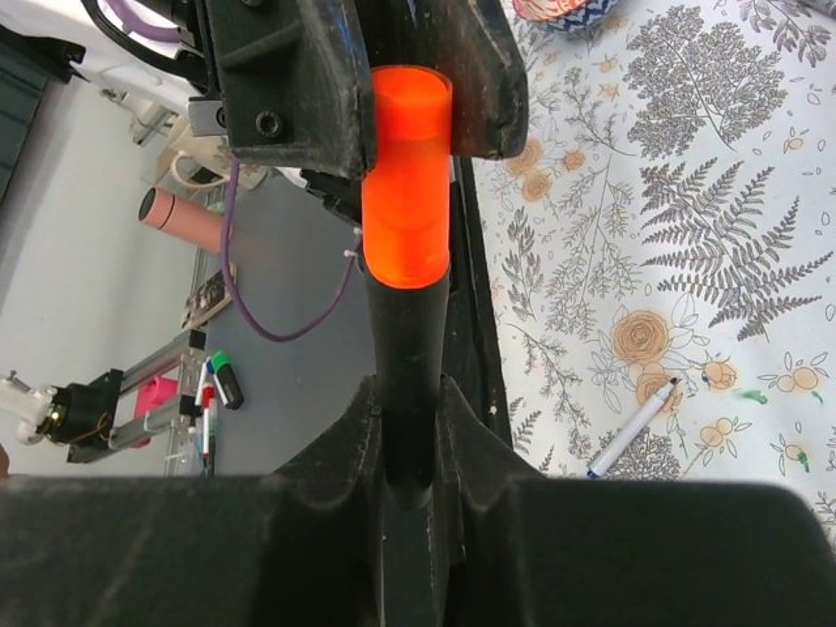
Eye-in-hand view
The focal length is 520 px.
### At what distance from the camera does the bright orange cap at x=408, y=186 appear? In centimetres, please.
The depth is 8.6 centimetres.

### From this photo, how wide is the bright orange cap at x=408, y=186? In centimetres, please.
Best guess: 1.4 centimetres.

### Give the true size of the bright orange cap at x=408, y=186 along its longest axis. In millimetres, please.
around 37 millimetres

